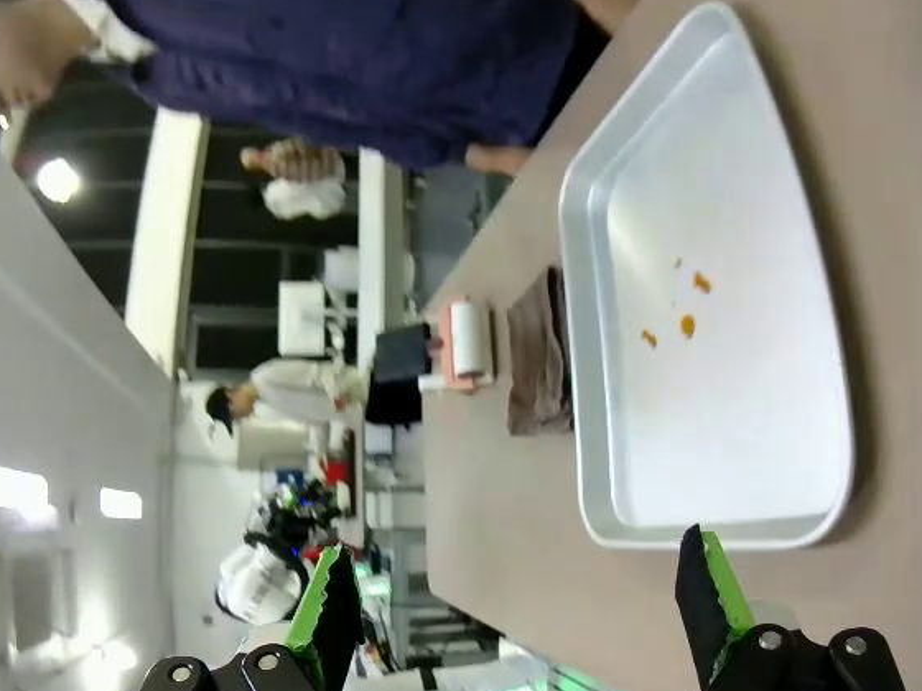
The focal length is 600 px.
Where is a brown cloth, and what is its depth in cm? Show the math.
Position in the image: (540, 394)
Endpoints: (540, 277), (540, 433)
Size in the image = 433 - 277 = 156 px
True size ≈ 17.4 cm
Depth = focal length * true size / size in the image = 600 * 17.4 / 156 = 66.9 cm
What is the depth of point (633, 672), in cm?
43.8
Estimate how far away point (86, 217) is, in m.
5.840
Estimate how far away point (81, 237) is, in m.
5.814
